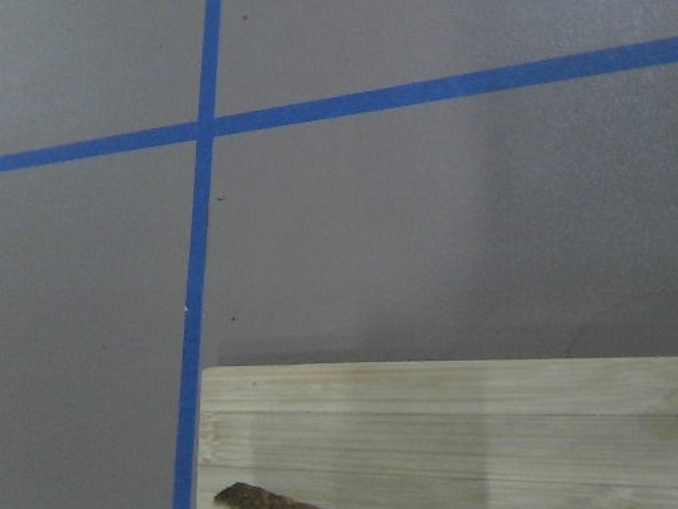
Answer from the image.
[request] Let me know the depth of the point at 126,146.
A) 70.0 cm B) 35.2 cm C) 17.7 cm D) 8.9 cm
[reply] B)
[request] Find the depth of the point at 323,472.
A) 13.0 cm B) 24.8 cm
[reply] B)
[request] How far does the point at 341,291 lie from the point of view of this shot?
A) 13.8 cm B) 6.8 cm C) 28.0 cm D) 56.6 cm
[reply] C)
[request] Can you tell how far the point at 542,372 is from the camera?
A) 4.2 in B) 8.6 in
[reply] B)
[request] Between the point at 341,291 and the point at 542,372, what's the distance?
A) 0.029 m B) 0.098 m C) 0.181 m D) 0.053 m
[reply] B)
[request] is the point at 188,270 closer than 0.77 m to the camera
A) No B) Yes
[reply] B)
